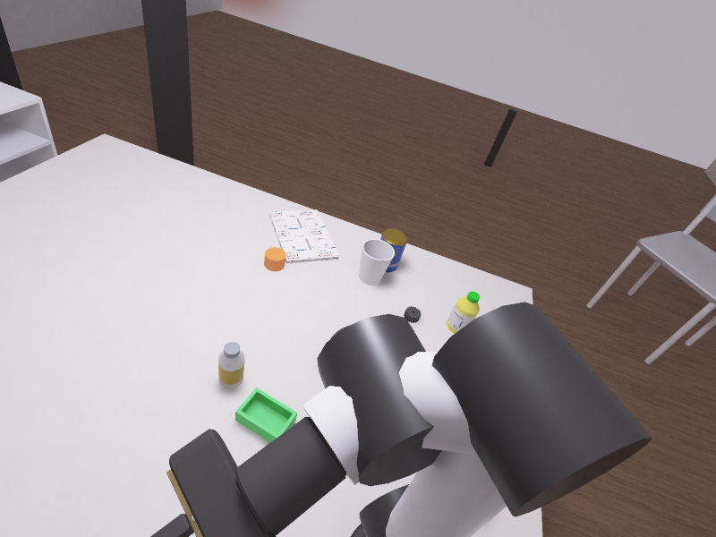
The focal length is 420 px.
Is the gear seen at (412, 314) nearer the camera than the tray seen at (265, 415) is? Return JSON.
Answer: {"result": false}
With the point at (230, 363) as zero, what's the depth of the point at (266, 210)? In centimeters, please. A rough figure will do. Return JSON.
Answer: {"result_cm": 51}
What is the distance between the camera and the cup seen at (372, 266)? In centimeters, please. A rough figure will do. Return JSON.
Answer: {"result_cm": 111}
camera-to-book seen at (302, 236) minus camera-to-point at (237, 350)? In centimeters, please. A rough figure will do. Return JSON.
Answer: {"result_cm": 44}
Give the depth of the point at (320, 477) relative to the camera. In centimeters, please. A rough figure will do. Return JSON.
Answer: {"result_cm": 34}
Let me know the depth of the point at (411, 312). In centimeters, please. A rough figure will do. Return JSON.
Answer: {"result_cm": 109}
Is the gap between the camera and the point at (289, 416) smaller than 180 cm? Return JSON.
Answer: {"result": true}
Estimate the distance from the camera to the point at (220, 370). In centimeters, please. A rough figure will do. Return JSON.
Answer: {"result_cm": 82}
